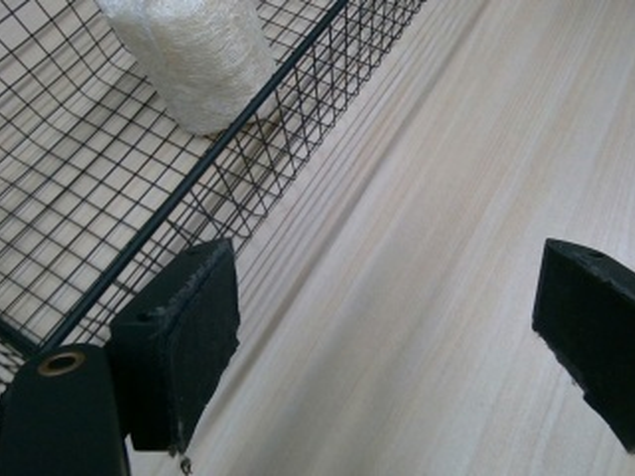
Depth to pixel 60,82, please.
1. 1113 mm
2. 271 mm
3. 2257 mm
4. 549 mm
2. 271 mm

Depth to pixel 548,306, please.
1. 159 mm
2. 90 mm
2. 90 mm

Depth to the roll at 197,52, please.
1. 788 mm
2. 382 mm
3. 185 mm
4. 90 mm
3. 185 mm

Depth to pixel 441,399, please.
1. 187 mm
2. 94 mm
1. 187 mm

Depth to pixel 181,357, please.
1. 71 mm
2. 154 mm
1. 71 mm

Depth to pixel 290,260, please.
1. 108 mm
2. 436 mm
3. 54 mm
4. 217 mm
4. 217 mm

